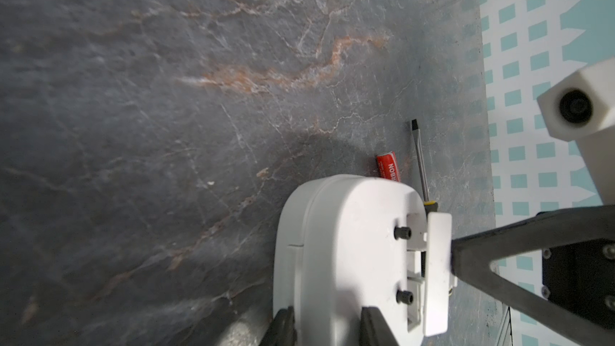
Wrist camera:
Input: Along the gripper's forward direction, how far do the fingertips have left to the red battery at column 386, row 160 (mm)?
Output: around 106 mm
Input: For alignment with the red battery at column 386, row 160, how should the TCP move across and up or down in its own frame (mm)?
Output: right by 47 mm; up by 24 mm
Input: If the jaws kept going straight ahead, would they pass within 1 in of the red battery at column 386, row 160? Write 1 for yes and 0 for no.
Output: 0
